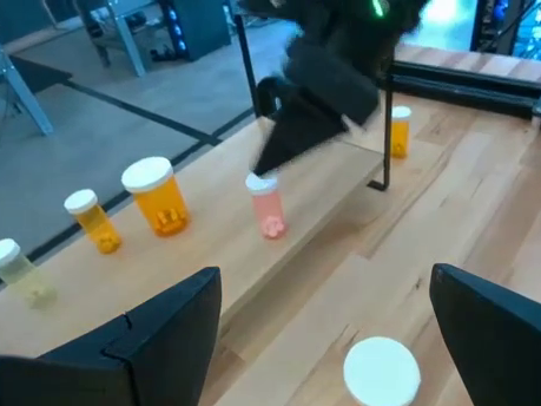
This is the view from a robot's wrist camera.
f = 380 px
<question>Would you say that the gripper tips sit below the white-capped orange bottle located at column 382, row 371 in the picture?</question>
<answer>No.</answer>
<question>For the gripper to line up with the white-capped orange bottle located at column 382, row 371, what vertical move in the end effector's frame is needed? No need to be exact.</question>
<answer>Down 11 cm.</answer>
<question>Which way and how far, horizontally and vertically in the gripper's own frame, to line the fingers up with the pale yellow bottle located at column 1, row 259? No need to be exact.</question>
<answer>Left 24 cm; down 8 cm.</answer>
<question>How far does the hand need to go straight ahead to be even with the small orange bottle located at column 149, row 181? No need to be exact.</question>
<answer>23 cm.</answer>
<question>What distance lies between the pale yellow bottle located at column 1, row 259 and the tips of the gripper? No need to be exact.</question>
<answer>30 cm.</answer>
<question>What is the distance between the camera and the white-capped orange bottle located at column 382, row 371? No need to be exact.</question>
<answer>23 cm.</answer>
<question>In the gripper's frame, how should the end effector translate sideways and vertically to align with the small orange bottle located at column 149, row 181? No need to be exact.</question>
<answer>Left 13 cm; down 3 cm.</answer>
